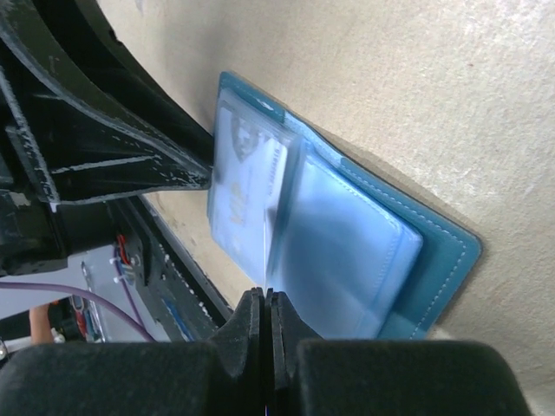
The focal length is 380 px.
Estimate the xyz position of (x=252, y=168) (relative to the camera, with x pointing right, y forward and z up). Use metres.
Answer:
(-0.013, 0.191, 0.020)

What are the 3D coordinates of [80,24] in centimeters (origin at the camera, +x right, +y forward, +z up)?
(-9.2, 17.3, 8.6)

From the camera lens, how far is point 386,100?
133mm

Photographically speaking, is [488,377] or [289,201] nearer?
[488,377]

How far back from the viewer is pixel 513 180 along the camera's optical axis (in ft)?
0.349

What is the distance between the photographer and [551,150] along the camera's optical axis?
0.319ft

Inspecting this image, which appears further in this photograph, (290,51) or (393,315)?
(290,51)

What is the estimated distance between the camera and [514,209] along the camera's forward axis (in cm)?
10.8

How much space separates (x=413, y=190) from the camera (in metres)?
0.134

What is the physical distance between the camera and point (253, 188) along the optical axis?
0.194 meters

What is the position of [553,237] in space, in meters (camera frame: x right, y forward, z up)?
(0.075, 0.102, -0.008)

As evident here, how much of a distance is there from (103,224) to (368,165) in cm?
38.4

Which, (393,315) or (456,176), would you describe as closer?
(456,176)

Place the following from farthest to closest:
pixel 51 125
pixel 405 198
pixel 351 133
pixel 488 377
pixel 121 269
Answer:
pixel 121 269 → pixel 51 125 → pixel 351 133 → pixel 405 198 → pixel 488 377

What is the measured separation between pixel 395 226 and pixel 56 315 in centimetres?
180.6

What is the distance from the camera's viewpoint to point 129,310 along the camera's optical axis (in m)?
0.555

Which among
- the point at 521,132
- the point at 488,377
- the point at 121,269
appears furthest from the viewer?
the point at 121,269

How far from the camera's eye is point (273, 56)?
0.575 feet

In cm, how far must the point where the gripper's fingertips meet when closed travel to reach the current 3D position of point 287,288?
4.9

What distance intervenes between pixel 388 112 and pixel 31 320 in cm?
176.5

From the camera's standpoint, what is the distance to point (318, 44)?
0.499 ft

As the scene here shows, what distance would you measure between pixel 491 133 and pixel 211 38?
16.4 centimetres

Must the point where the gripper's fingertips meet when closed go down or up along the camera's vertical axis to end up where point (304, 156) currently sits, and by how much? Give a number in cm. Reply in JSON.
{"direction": "up", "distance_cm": 6.0}

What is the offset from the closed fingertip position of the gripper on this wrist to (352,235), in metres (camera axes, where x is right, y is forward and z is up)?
(0.034, 0.002, 0.027)

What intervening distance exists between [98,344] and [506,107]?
11.3 cm

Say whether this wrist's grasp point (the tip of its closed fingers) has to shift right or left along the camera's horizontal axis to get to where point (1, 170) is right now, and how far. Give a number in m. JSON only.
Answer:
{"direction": "left", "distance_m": 0.124}
